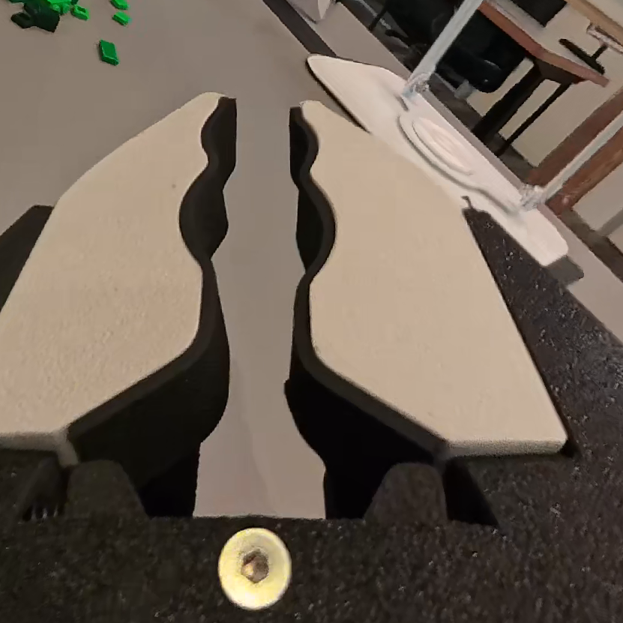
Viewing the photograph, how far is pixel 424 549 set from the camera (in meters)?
0.059

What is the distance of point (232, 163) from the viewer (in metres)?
0.118

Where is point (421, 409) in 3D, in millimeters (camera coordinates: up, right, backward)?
(-9, 11, -72)

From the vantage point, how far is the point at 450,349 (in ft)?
0.255

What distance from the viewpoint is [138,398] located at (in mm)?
70

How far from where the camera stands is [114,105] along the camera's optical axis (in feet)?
0.832

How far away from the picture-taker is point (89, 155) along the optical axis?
0.226 metres

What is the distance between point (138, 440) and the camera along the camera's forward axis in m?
0.072

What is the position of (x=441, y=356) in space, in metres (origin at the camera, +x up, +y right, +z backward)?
(-0.004, 0.015, -0.077)

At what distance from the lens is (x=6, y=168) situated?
0.195 m

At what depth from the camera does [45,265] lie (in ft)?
0.267
